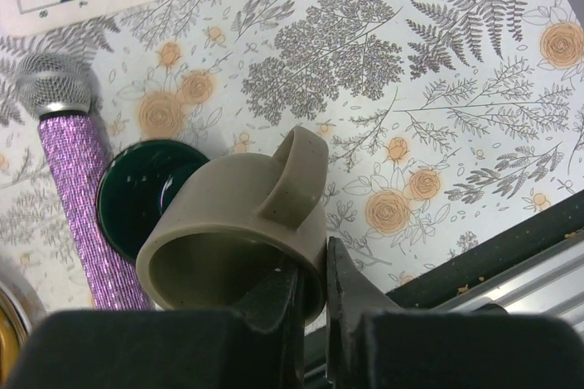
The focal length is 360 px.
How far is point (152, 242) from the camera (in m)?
0.112
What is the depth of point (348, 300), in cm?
8.2
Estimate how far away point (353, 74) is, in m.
0.318
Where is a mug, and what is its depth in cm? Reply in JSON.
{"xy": [243, 223], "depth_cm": 10.8}
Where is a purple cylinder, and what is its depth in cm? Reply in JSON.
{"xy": [74, 149], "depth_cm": 28.2}
